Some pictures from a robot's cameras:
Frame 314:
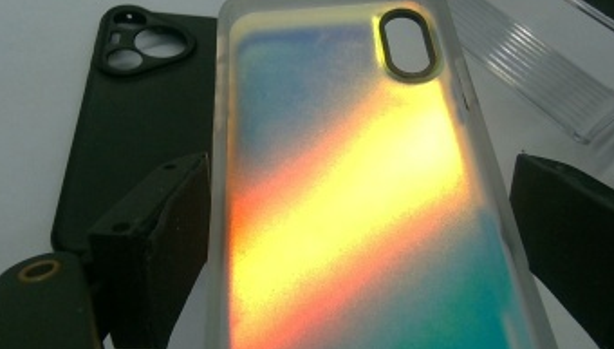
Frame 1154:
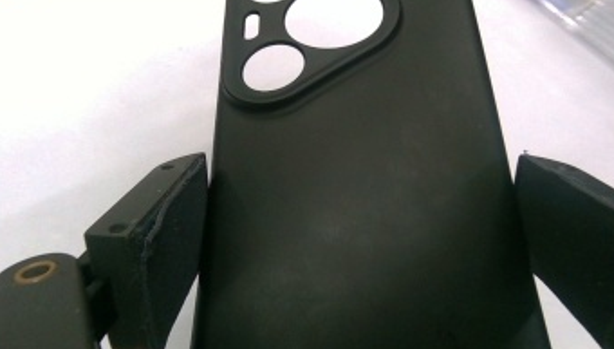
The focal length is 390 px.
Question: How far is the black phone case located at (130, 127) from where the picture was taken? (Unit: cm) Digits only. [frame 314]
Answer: 19.4

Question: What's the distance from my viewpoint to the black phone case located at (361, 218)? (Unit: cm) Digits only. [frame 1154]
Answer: 8.6

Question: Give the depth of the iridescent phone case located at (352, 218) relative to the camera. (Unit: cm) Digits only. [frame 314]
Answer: 9.0

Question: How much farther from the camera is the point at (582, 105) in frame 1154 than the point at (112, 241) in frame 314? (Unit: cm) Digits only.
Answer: 16.2

